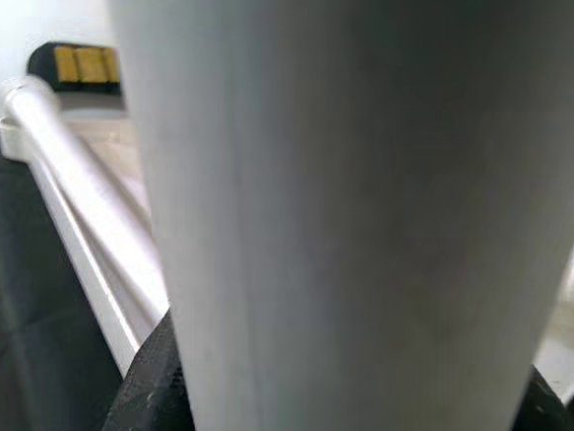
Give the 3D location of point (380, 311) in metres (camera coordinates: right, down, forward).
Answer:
(0.011, 0.012, 0.049)

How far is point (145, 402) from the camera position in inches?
2.38

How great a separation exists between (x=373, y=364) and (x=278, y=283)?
17 millimetres

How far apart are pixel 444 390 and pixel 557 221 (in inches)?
1.07

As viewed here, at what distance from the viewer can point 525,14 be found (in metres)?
0.039

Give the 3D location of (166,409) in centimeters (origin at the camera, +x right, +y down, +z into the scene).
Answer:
(-1.9, 3.0, 6.1)

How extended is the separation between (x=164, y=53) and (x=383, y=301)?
0.039 metres

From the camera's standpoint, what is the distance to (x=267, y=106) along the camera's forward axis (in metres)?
0.042

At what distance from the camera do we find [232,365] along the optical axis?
57 millimetres

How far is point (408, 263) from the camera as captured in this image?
4.7 cm

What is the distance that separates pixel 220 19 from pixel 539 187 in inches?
1.60

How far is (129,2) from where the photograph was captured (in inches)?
1.77

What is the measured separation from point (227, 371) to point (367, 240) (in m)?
0.029

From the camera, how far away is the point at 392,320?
50mm

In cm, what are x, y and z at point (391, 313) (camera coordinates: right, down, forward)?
(1.3, 1.2, 4.9)

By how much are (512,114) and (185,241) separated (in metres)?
0.042

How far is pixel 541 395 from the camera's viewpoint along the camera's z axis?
0.215 feet

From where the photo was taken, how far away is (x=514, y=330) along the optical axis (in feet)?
0.190
